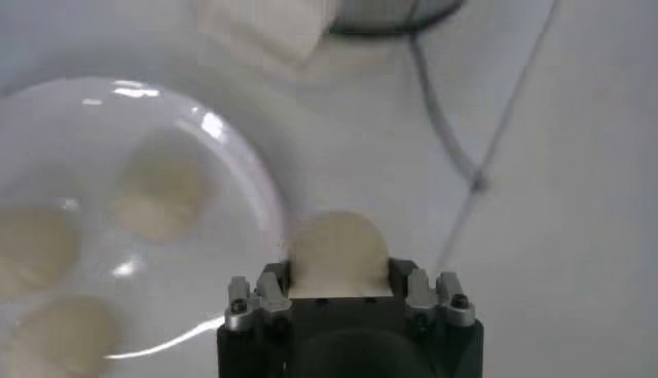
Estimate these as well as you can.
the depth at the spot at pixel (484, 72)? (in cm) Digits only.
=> 47.8
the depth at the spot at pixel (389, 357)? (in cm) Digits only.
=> 12.6
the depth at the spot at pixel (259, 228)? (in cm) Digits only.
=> 36.7
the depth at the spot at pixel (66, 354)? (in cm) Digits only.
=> 29.7
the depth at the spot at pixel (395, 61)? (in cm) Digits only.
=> 43.4
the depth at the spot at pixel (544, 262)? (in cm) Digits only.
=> 51.9
